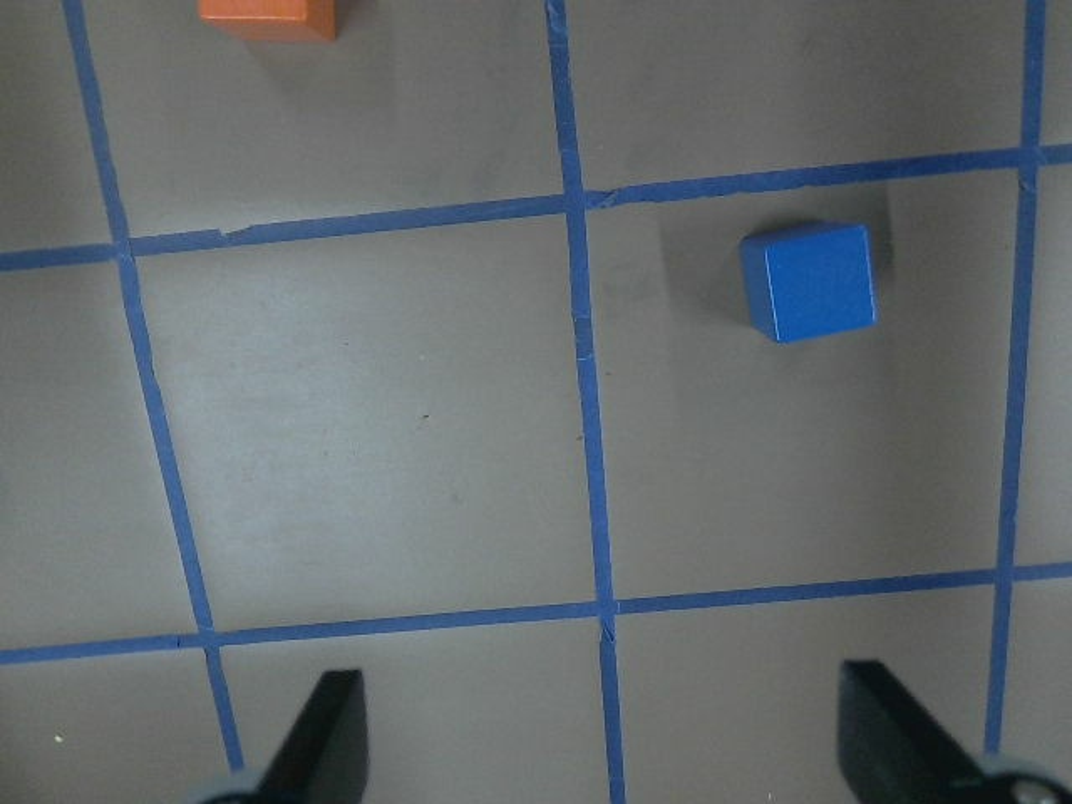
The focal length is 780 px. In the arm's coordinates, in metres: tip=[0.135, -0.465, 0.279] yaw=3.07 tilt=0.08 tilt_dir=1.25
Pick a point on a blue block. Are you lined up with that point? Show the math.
Blue block: at (809, 285)
Spot straight below the gripper: (571, 409)
Error right in the image: about 0.113 m
Error up in the image: about 0.068 m
Image right, in the arm's axes = (cos(yaw), sin(yaw)) = (cos(3.07), sin(3.07)) = (-0.997, 0.072)
Image up, in the arm's axes = (-sin(yaw), cos(yaw)) = (-0.072, -0.997)
Move = error right * image right + error up * image up = 0.113 * (-0.997, 0.072) + 0.068 * (-0.072, -0.997) = (-0.118, -0.060) m
Target = tip + move = (0.135, -0.465) + (-0.118, -0.060) = (0.017, -0.525) m
Length of the move = sqrt((-0.118)^2 + (-0.060)^2) = 0.132 m
Lined up (within 0.02 m)? 0.132 >= 0.02, so no
